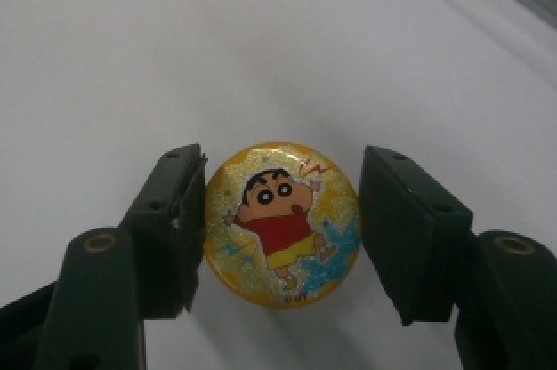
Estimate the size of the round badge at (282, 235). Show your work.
Actual span ≈ 3.6 cm
Endpoints: (282, 143), (282, 306)
Span in pixels = 306 − 143 = 163 px
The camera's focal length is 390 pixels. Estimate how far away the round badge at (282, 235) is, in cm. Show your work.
Distance from the camera = focal length × actual span / span in pixels = 390 × 3.6 / 163 = 8.6 cm
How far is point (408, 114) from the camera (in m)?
0.149
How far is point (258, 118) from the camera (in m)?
0.150
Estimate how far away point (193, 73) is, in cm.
15.8
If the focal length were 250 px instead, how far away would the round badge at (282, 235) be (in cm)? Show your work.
Distance from the camera = focal length × actual span / span in pixels = 250 × 3.6 / 163 = 5.5 cm
